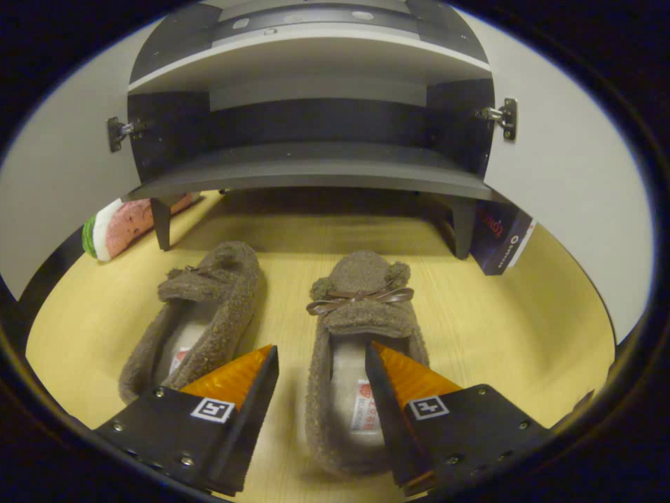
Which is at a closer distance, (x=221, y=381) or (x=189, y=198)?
(x=221, y=381)

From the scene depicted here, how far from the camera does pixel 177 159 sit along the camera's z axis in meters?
0.274

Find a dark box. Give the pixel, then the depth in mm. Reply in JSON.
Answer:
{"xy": [501, 237], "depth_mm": 222}

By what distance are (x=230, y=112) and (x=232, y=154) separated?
167mm

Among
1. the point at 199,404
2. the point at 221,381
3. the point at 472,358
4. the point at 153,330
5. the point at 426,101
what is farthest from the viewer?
the point at 426,101

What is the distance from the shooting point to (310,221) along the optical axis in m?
0.340

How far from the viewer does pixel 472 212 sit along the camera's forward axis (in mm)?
243

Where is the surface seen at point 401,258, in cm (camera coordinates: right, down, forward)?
(8.5, 1.0, 27.7)

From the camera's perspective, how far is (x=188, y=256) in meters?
0.274

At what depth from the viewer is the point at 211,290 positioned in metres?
0.134

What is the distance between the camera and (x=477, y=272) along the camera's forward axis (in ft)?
0.846

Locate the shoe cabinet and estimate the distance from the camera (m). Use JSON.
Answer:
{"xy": [313, 178], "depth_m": 0.201}

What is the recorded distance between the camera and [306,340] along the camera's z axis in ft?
0.596

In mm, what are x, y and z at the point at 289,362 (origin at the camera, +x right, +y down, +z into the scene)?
(-37, 106, 164)

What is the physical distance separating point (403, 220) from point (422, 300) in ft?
0.571

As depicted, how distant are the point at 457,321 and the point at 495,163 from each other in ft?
0.650

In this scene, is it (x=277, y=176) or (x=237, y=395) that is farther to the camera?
(x=277, y=176)

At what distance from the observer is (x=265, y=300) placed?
21.6 centimetres

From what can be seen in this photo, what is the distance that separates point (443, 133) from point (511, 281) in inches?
11.89
